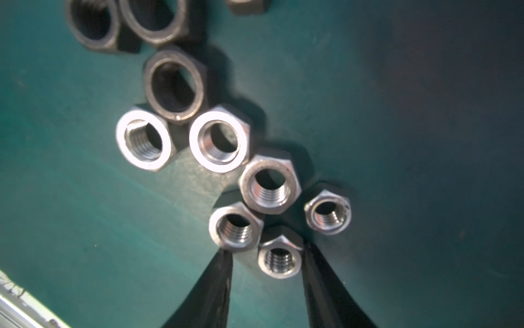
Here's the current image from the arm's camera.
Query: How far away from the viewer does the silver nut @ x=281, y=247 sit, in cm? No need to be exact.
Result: about 9 cm
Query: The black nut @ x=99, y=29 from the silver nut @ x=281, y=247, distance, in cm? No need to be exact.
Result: about 11 cm
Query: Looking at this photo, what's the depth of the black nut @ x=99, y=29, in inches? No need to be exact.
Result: about 3 in
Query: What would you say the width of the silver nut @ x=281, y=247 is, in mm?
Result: about 20 mm
